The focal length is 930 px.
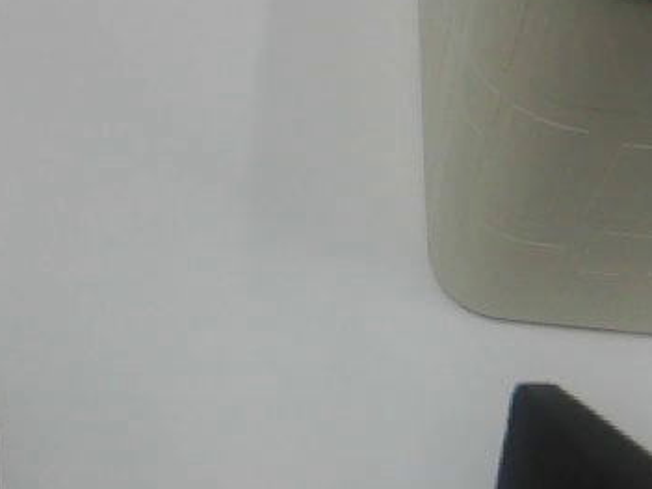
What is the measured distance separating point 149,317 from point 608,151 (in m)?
0.202

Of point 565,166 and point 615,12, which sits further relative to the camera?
point 565,166

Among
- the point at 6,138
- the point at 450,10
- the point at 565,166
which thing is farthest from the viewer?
the point at 6,138

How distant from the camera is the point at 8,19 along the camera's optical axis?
1.685ft

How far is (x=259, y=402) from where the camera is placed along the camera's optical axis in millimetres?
387

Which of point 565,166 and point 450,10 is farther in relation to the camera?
point 450,10

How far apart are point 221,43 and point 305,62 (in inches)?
1.92

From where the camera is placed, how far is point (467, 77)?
339mm

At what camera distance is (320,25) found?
0.532 metres

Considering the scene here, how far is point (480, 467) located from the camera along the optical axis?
1.243ft

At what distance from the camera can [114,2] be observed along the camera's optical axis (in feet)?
1.737

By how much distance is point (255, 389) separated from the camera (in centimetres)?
39.0

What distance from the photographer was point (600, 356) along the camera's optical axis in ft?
1.359

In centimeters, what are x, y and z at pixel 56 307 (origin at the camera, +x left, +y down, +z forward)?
(11.9, 2.8, 40.4)

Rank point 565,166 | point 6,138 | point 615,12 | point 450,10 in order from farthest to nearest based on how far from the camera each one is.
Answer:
point 6,138 → point 450,10 → point 565,166 → point 615,12

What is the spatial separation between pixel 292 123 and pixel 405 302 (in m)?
0.120

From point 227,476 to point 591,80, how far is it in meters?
0.200

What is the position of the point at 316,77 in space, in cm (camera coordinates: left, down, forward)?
(0.5, -9.1, 50.6)

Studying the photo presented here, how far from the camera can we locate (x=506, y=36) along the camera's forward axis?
0.986 feet

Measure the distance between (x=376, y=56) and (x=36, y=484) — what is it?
29.1cm

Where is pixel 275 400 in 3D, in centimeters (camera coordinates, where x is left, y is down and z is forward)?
(2.1, 6.5, 38.8)

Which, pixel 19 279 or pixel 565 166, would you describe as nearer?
pixel 565 166
